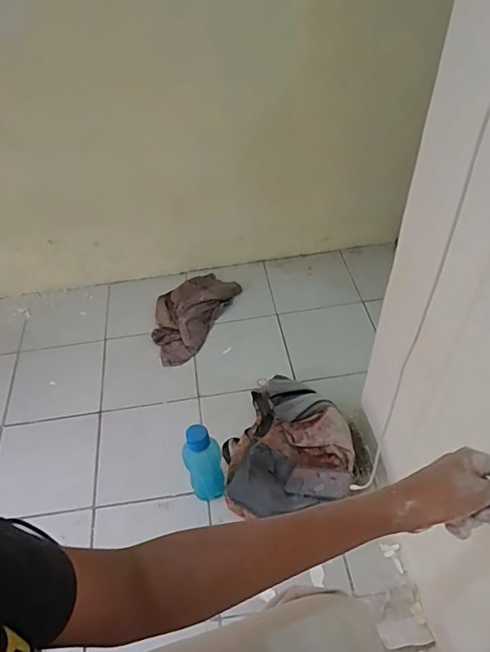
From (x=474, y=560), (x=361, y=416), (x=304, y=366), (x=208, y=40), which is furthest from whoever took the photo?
(x=304, y=366)

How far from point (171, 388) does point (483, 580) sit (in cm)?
101.9

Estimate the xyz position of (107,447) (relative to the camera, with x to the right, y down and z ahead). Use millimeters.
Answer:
(-420, 371, 1446)

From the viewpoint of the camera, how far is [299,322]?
5.695 feet

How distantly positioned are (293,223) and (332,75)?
0.573m

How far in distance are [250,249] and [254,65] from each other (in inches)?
30.86

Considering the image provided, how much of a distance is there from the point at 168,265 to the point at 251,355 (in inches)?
23.28

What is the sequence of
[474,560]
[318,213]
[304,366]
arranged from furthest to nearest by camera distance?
[318,213], [304,366], [474,560]

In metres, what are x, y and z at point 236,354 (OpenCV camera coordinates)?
(-0.031, 0.096, 1.634)

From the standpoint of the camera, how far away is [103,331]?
1.769 meters

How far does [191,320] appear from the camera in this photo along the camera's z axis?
5.643 ft

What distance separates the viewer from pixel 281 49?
1222 millimetres

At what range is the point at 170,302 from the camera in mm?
1800

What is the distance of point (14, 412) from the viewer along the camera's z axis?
61.01 inches

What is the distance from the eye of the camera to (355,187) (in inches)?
71.02

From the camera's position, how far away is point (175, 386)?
1558 millimetres

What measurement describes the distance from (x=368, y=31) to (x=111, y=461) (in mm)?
1381

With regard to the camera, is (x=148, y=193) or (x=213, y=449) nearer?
(x=213, y=449)

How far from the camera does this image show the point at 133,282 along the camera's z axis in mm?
1965

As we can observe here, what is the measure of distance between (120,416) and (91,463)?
0.168m

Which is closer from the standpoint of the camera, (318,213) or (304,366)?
(304,366)

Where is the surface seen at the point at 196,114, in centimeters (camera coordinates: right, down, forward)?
(-13.3, -58.1, 135.1)
